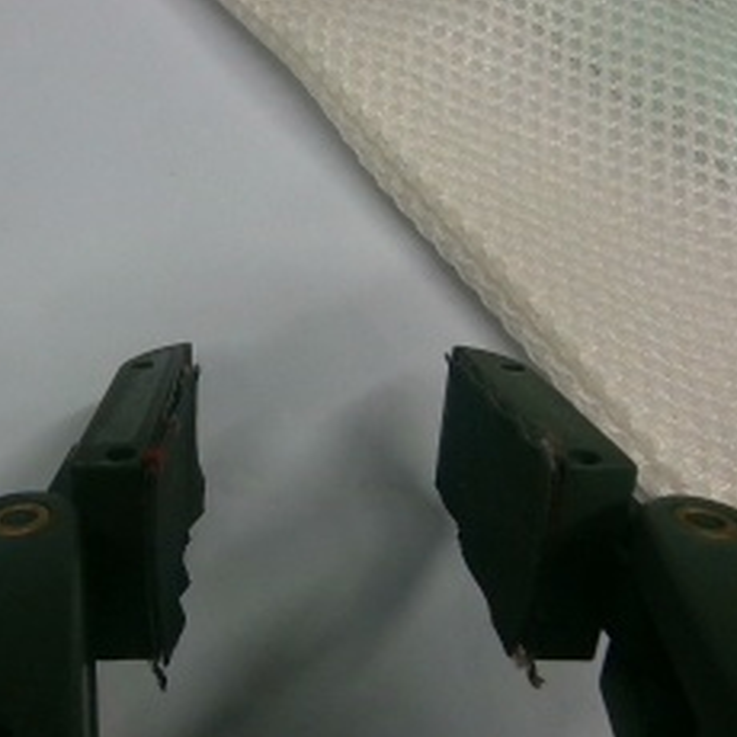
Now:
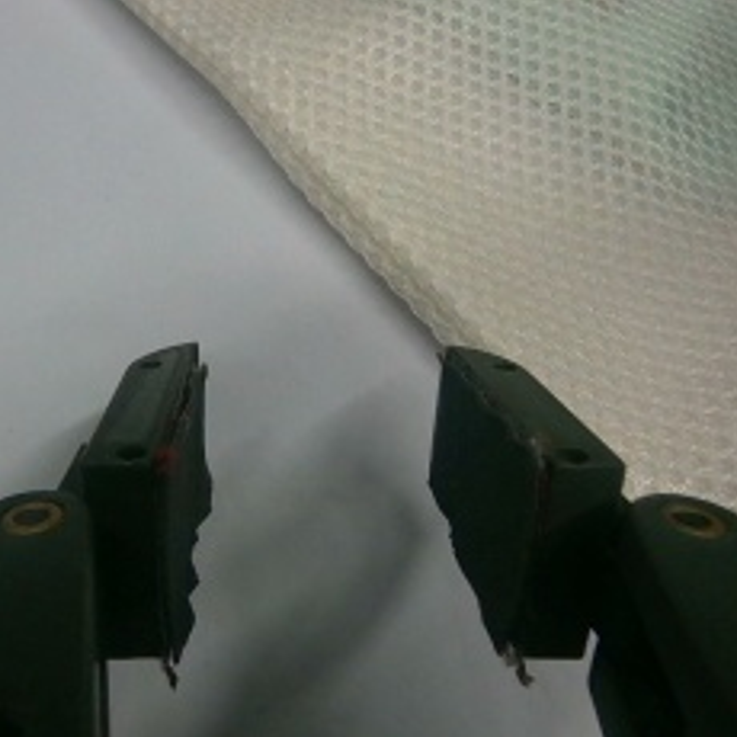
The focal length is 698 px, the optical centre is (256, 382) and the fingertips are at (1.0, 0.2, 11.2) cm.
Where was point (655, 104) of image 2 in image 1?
out of view
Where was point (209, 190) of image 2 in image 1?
[276, 170]
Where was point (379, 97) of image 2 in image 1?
[456, 82]
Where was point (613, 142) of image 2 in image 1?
[697, 138]
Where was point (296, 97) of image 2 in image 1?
[371, 79]
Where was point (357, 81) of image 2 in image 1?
[434, 65]
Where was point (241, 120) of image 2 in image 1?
[313, 100]
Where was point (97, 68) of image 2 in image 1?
[165, 42]
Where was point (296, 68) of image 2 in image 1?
[372, 49]
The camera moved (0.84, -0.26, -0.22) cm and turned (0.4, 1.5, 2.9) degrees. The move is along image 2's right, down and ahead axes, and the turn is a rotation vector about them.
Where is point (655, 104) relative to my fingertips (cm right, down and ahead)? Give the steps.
In image 1: out of view, so can't triangulate
Estimated depth ≈ 14.9 cm
Right of the camera = (x - centre x) × depth / focal length = (655 - 256) × 14.9 / 698 = 8.5 cm
Down from the camera = (y - centre y) × depth / focal length = (104 - 382) × 14.9 / 698 = -5.9 cm
From the fingertips = (right, down, depth) - fingertips = (8.5, -5.9, 14.9) - (1.0, 0.2, 11.2) = (7.5, -6.1, 3.7) cm
If I closed now, would that point be between the fingertips? no
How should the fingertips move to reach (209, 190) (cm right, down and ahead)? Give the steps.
In image 1: (276, 170)
Lens distortion: small
Without the rotation = (276, 170) rotated by (-0.4, -1.5, -2.9) degrees = (247, 175)
Shift in x = 247 - 209 = 38 px
Pixels from centre = 247 - 256 = -9 px
Depth = (focal length × move right - pixels from centre × move ahead) / shift = (698 × 0.84 - (-9) × (-0.22)) / 38 = (586.32 - 1.98) / 38 = 584.34 / 38 = 15.4 cm
Right of the camera = (x - centre x) × depth / focal length = (209 - 256) × 15.4 / 698 = -1.0 cm
Down from the camera = (y - centre y) × depth / focal length = (190 - 382) × 15.4 / 698 = -4.2 cm
From the fingertips = (right, down, depth) - fingertips = (-1.0, -4.2, 15.4) - (1.0, 0.2, 11.2) = (-2.0, -4.4, 4.2) cm
If I closed now, would that point be between the fingertips? no
